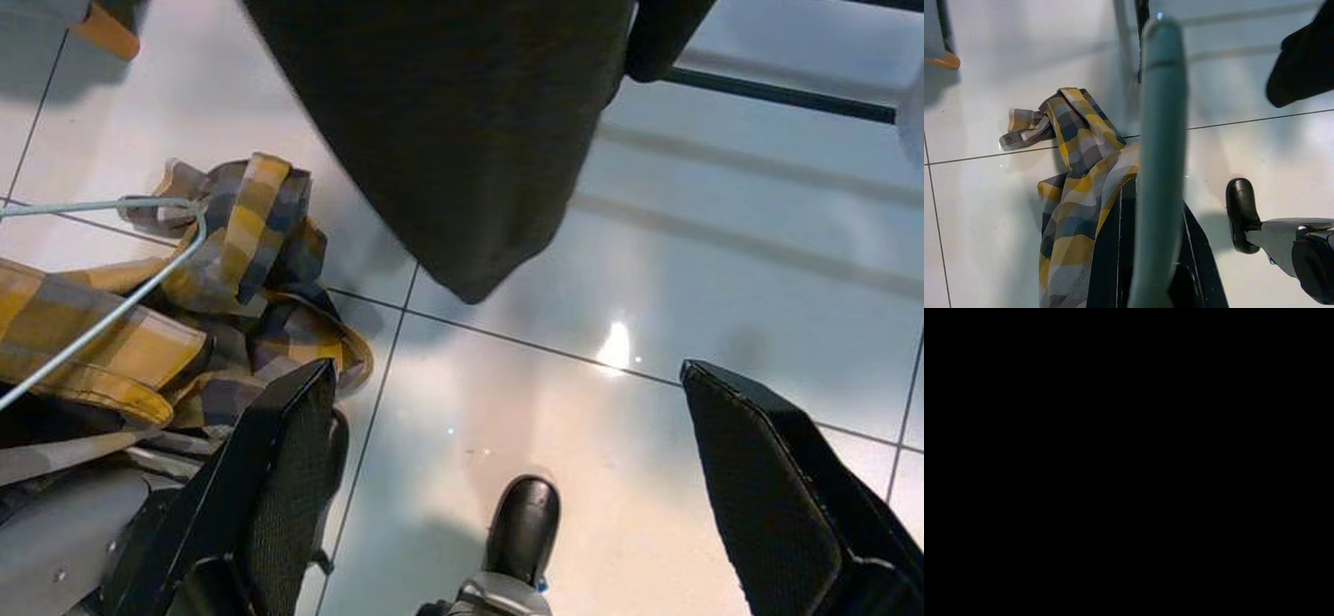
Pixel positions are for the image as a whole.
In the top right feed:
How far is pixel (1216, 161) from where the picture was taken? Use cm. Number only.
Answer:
68.4
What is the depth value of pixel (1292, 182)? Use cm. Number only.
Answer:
69.4
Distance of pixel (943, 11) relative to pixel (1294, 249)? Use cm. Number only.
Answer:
93.1
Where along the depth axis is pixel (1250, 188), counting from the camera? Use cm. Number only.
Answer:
67.0
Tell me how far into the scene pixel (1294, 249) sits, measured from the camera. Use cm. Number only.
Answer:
38.6
